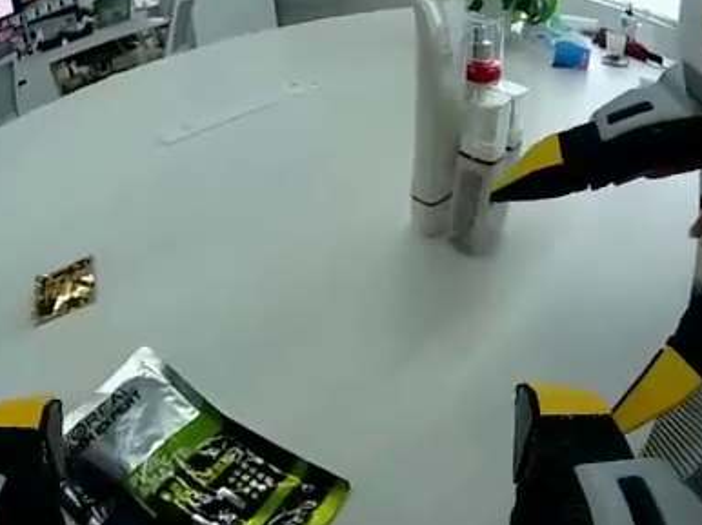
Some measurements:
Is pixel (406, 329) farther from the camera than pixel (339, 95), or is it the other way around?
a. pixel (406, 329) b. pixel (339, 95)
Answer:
b
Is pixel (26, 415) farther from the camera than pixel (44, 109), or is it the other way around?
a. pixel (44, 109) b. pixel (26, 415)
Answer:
a
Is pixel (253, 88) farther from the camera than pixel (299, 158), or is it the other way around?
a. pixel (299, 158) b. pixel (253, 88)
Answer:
b
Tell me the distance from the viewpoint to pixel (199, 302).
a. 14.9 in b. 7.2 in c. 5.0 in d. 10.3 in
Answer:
d
